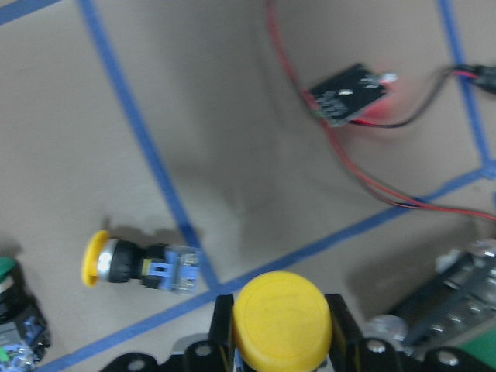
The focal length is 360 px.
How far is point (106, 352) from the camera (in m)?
0.286
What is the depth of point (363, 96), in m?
0.254
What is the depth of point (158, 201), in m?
0.271
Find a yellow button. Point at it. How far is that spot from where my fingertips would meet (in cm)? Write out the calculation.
Where the fingertips would meet: at (277, 316), depth ≈ 16.0 cm
Yellow button: at (283, 329), depth ≈ 13.2 cm
Forward = object depth − fingertip depth = 13.2 − 16.0 = -2.8 cm
Right of the fingertips ≈ 0.0 cm
Down from the fingertips ≈ -0.5 cm
Distance = √(forward² + right² + down²) = √((-2.8)² + 0.0² + (-0.5)²) = 2.8 cm
